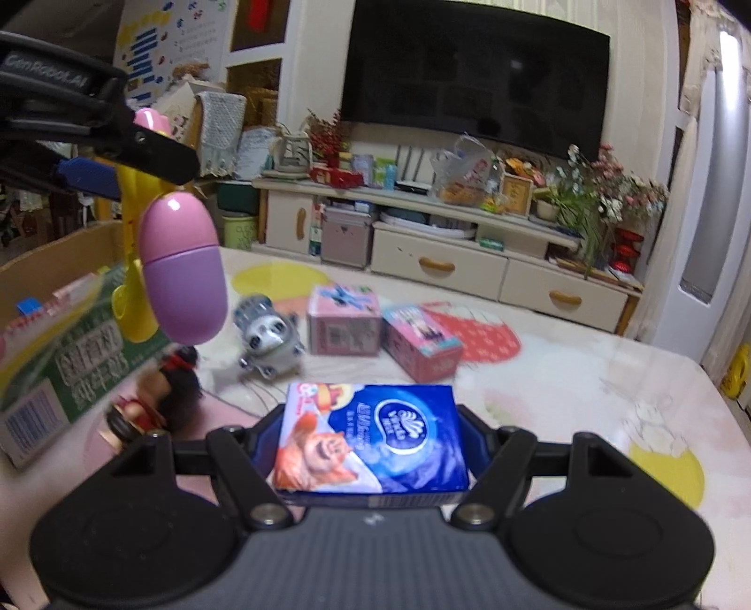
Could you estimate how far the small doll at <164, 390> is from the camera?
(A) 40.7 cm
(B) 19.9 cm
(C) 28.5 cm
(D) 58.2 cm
B
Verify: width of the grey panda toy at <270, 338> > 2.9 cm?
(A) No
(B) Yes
B
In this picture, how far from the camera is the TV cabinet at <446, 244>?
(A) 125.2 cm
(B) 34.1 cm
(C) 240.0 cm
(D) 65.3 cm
A
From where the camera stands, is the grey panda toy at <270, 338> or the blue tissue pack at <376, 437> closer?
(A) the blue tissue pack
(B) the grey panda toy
A
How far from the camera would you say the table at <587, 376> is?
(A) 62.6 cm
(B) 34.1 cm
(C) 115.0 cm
B
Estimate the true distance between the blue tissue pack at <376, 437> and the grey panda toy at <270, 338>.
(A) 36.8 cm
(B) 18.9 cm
B
